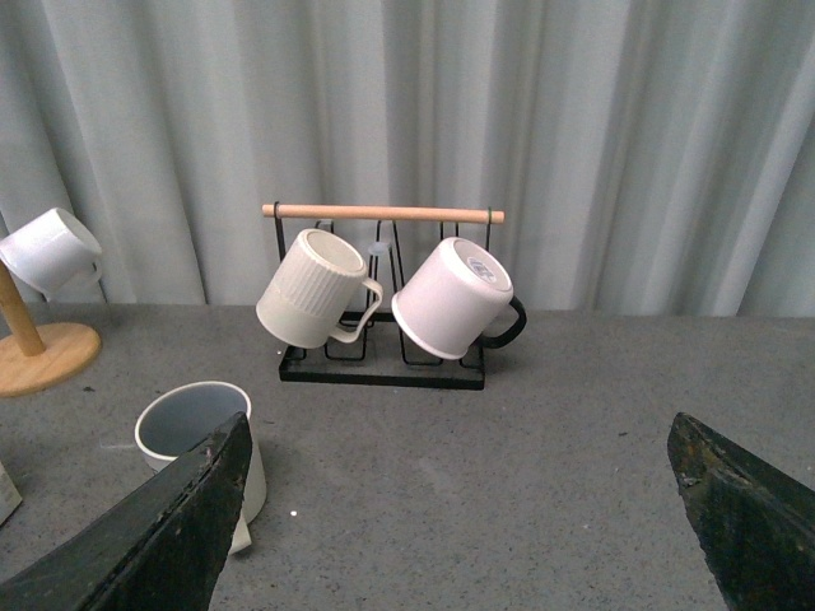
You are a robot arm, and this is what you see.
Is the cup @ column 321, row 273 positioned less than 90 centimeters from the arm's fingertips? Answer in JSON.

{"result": true}

